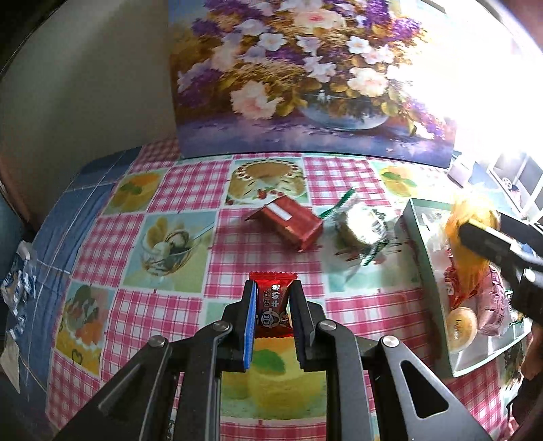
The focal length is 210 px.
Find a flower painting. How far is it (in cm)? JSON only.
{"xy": [305, 78], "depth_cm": 27.7}
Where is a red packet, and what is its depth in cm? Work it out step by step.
Position in the image: (288, 226)
Opposite edges: (264, 205), (317, 239)
Size in the image = √((317 - 264)² + (239 - 205)²) = 63 px
Actual size ≈ 7.3 cm
Depth = focal length × actual size / size in the image = 210 × 7.3 / 63 = 24.3 cm
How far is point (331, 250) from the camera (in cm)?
23.3
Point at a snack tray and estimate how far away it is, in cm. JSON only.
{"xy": [419, 234], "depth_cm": 20.6}
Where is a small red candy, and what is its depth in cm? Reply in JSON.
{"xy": [273, 307], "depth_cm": 10.8}
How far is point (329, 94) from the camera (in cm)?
29.2
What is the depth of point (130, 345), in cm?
16.5
